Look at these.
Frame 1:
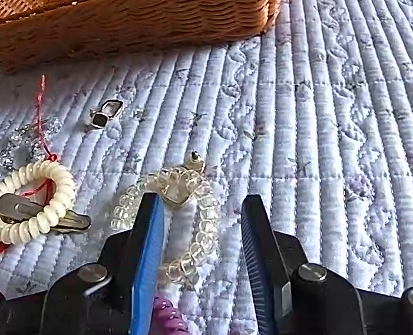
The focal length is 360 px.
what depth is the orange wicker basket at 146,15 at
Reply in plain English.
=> The orange wicker basket at 146,15 sits 20.5 cm from the camera.
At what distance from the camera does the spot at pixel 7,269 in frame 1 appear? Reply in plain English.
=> Along the camera's viewing axis, the spot at pixel 7,269 in frame 1 is 16.0 cm out.
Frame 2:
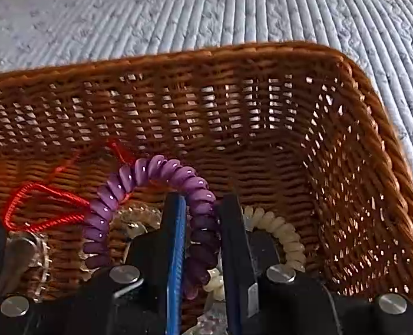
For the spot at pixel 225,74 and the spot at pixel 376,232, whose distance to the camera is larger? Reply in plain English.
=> Of the spot at pixel 225,74 and the spot at pixel 376,232, the one sitting further away is the spot at pixel 225,74.
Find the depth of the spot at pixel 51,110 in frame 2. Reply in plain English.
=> The spot at pixel 51,110 in frame 2 sits 20.9 cm from the camera.
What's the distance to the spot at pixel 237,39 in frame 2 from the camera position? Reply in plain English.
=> The camera sees the spot at pixel 237,39 in frame 2 at a depth of 30.7 cm.
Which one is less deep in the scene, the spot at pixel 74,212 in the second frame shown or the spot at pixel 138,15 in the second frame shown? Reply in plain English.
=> Of the spot at pixel 74,212 in the second frame shown and the spot at pixel 138,15 in the second frame shown, nearest the camera position is the spot at pixel 74,212 in the second frame shown.
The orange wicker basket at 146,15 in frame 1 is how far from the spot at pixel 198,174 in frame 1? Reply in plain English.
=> Measured in 3D, the distance from the spot at pixel 198,174 in frame 1 to the orange wicker basket at 146,15 in frame 1 is 10.6 cm.
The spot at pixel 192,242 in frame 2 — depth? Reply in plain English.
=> The camera is separated from the spot at pixel 192,242 in frame 2 by 12.0 cm.
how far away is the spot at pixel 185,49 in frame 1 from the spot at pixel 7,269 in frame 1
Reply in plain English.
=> Measured in 3D, the distance from the spot at pixel 7,269 in frame 1 to the spot at pixel 185,49 in frame 1 is 17.9 cm.
